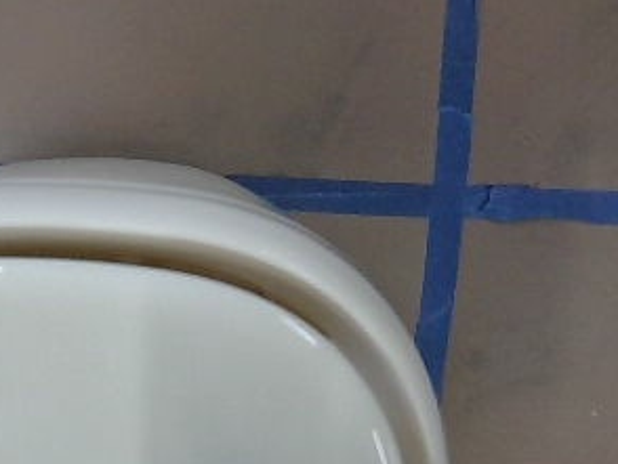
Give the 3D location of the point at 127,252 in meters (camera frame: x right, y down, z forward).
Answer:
(-0.028, 0.003, 0.150)

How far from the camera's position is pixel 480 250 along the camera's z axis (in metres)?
0.291

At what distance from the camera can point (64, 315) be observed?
5.76 inches

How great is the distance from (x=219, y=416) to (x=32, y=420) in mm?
30

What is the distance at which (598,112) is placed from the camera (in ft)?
0.948

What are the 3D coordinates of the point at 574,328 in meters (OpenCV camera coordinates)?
(0.079, 0.029, 0.299)

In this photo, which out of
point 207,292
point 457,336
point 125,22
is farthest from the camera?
point 457,336

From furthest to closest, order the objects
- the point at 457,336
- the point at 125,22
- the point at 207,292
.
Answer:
the point at 457,336 → the point at 125,22 → the point at 207,292

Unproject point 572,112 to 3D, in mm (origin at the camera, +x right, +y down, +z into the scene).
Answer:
(74, -34, 288)

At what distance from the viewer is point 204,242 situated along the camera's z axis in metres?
0.151

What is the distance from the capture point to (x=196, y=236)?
0.495 feet

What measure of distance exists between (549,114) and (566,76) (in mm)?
11

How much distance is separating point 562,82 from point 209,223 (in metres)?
0.165

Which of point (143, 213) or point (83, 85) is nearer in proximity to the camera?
point (143, 213)

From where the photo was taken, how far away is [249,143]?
0.278 m

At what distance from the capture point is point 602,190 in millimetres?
293

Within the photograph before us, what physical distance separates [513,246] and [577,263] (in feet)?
0.064

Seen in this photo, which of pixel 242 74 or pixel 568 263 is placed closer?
pixel 242 74

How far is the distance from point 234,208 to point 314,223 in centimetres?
12.7

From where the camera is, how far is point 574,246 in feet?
0.967

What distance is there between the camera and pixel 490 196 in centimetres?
28.9
